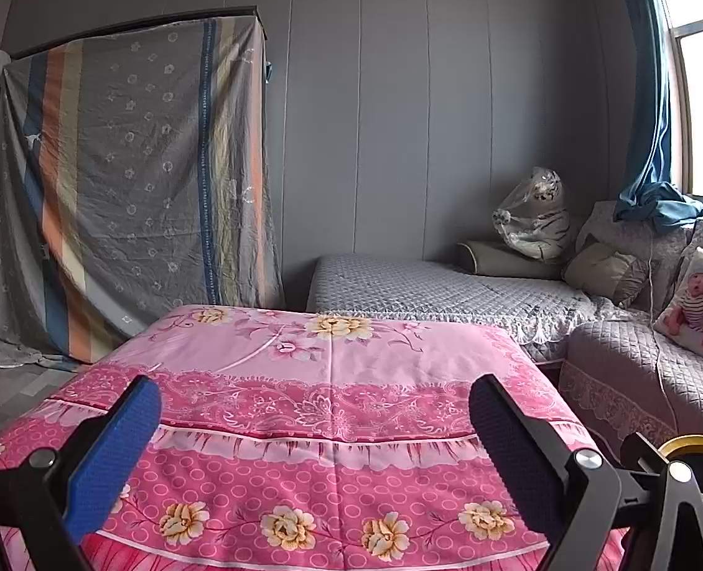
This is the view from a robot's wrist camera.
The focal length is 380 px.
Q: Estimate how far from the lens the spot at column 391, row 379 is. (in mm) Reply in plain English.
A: The distance between the lens and the spot at column 391, row 379 is 559 millimeters.
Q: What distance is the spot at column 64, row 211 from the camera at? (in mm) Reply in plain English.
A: The spot at column 64, row 211 is at a depth of 1403 millimeters.
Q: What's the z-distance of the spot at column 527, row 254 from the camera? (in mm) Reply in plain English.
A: The spot at column 527, row 254 lies at roughly 1924 millimeters from the camera.
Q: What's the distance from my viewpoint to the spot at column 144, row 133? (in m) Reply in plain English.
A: In this image, the depth of the spot at column 144, row 133 is roughly 1.381 meters.
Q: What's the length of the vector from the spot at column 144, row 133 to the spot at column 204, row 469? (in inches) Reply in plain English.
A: The actual distance between the spot at column 144, row 133 and the spot at column 204, row 469 is close to 60.6 inches.
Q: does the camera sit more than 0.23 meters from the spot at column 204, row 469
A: Yes
